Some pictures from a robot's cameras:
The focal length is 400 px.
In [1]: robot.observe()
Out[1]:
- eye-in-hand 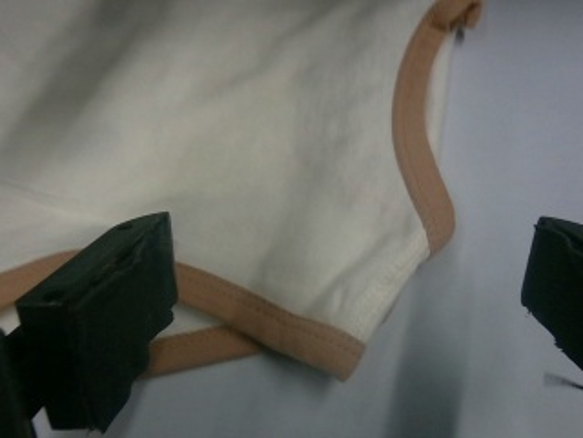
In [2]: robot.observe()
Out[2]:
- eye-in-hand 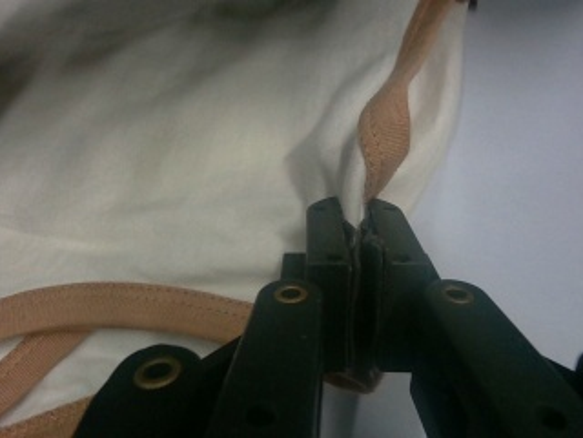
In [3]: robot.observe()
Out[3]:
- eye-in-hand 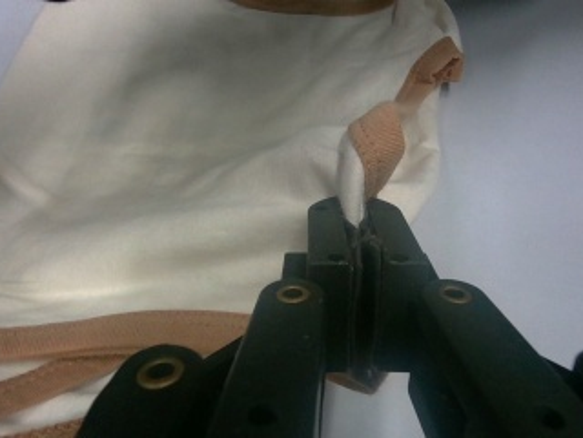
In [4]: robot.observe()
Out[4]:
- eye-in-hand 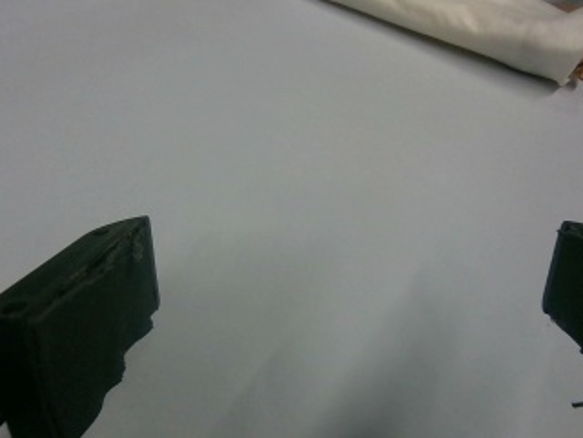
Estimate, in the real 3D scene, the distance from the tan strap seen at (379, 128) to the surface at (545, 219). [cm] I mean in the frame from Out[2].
5.7 centimeters.
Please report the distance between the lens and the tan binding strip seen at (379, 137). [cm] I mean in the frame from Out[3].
12.3 centimeters.
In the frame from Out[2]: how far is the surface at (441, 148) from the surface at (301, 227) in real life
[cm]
5.4 centimeters.
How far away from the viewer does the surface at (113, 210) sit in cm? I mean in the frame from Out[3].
17.0 centimeters.
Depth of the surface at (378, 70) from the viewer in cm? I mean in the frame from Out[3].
17.9 centimeters.
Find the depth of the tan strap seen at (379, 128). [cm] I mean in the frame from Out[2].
11.5 centimeters.
